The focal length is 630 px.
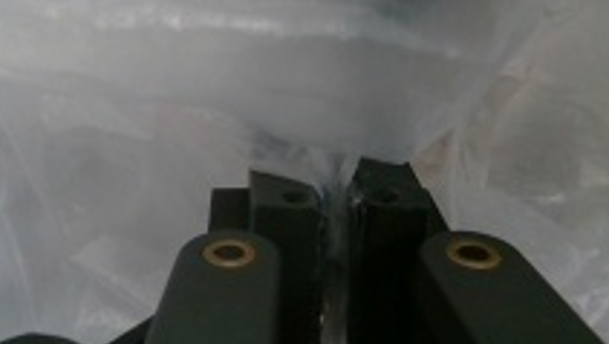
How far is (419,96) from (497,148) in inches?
1.72

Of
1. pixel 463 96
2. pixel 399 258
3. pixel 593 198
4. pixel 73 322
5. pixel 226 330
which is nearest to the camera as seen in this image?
pixel 226 330

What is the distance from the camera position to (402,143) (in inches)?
4.73

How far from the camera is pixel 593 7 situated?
188 millimetres

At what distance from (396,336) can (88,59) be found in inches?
3.72

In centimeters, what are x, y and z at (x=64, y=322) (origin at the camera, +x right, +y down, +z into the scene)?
(-4.3, 2.7, 10.9)

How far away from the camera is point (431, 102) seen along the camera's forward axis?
0.13 m

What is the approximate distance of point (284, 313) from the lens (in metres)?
0.09

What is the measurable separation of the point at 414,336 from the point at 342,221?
0.77 inches

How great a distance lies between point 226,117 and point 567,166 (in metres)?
0.09

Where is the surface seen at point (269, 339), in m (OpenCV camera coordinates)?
(-0.004, 0.016, 0.062)

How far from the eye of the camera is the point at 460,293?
70 millimetres

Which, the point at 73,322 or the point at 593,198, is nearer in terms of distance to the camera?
the point at 73,322

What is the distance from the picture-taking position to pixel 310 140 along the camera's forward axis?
0.383 ft

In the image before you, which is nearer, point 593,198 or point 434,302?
point 434,302

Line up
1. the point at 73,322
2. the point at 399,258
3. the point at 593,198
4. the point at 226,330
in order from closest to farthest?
the point at 226,330, the point at 399,258, the point at 73,322, the point at 593,198

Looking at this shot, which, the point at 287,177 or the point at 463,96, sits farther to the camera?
the point at 463,96

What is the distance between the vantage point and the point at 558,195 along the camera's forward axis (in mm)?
166

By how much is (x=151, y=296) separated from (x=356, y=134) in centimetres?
4.9

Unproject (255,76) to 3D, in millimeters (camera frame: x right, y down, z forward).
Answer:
(-11, -20, 132)

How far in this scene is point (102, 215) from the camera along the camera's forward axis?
123 millimetres

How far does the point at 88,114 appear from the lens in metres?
0.13
